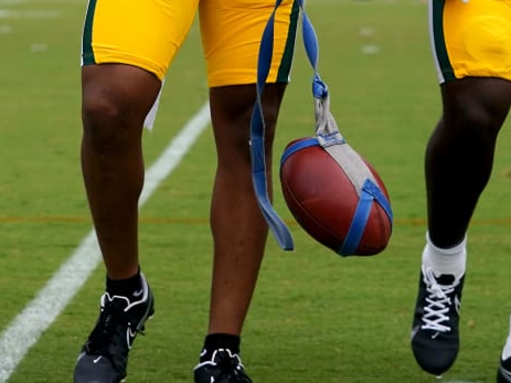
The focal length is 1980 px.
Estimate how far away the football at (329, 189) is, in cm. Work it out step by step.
Edges: (289, 144), (385, 248)
Actual size ≈ 31.6 cm
Apparent size = √((385 - 289)² + (248 - 144)²) = 142 px
Distance = focal length × actual size / apparent size = 1980 × 31.6 / 142 = 440.6 cm
